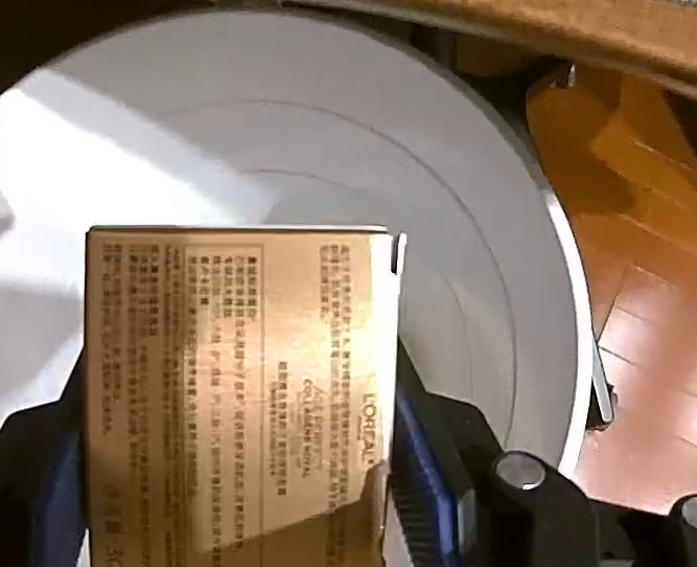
<question>Give me the depth of the surface at 565,36. Round it. Reply in plain English.</question>
<answer>Looking through the camera, the surface at 565,36 is about 12 centimeters away.</answer>
<question>Guess how far the surface at 488,120 is from the lens. Round it. Reply in plain English.</question>
<answer>In camera coordinates, the surface at 488,120 has a depth of 22 centimeters.</answer>
<question>Does the surface at 332,203 sit beyond the 20 centimeters mark from the camera?</question>
<answer>yes</answer>
<question>Measure the surface at 488,120 to the surface at 524,189, straight line. Round it. Reply in plain English.</question>
<answer>Measured point to point, the surface at 488,120 and the surface at 524,189 are 3 centimeters apart.</answer>
<question>How much distance separates the camera from the surface at 524,189? Round it. Reply in plain English.</question>
<answer>The camera is separated from the surface at 524,189 by 22 centimeters.</answer>
